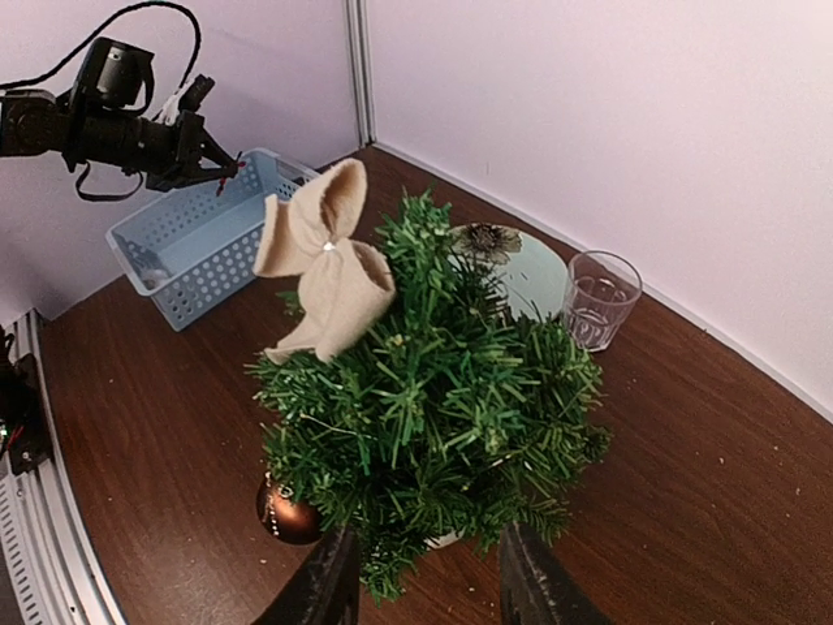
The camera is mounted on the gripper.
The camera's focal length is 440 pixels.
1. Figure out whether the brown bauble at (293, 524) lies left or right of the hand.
Left
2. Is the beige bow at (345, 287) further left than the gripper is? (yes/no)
Yes
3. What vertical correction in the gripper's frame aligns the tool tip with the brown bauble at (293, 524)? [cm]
Down by 10.6 centimeters
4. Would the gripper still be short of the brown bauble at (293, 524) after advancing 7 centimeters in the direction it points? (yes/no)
Yes
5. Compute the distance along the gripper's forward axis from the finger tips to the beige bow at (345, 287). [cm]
~9.9 centimeters
